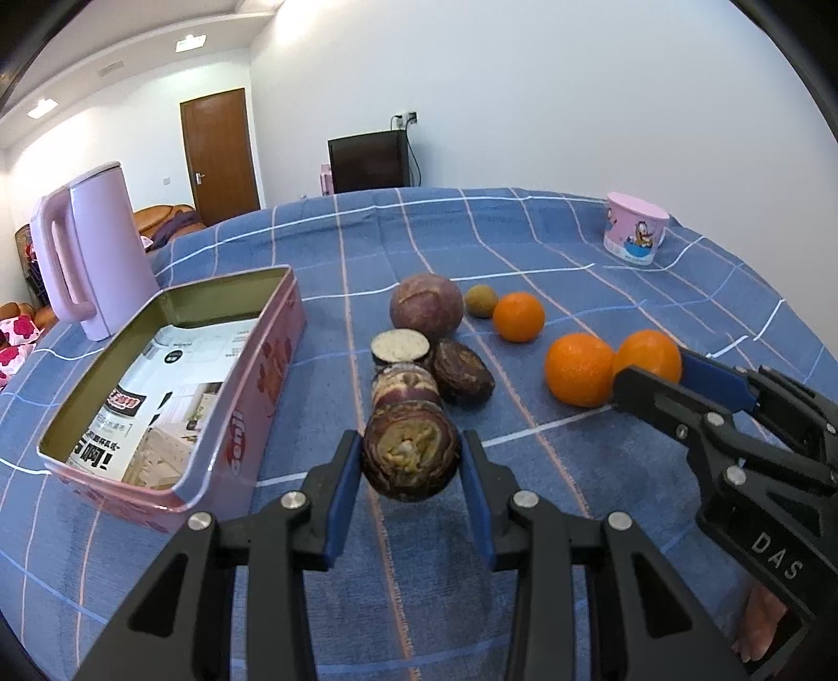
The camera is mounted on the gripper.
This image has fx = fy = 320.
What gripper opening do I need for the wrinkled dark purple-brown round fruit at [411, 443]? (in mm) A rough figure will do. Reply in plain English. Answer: I'd put it at 33 mm.
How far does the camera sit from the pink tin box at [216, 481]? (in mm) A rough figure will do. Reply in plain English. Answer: It's roughly 104 mm from the lens.
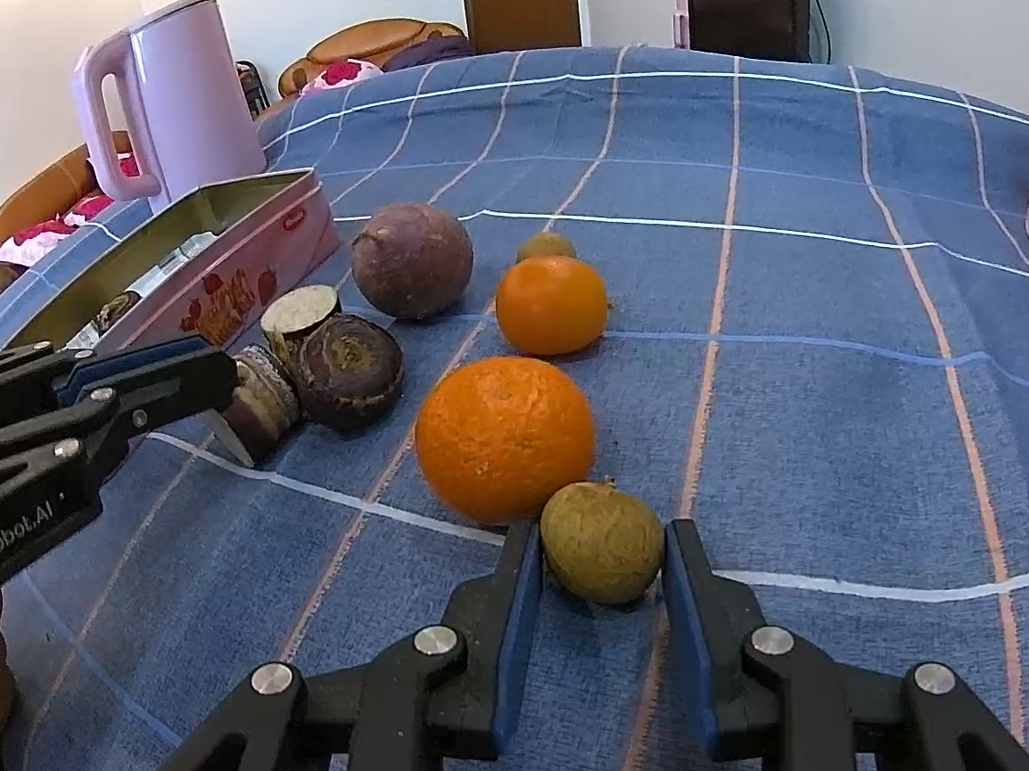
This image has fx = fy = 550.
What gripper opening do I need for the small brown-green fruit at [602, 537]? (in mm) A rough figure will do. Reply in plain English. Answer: I'd put it at 25 mm.
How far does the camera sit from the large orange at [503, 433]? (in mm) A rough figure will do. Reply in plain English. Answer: It's roughly 124 mm from the lens.
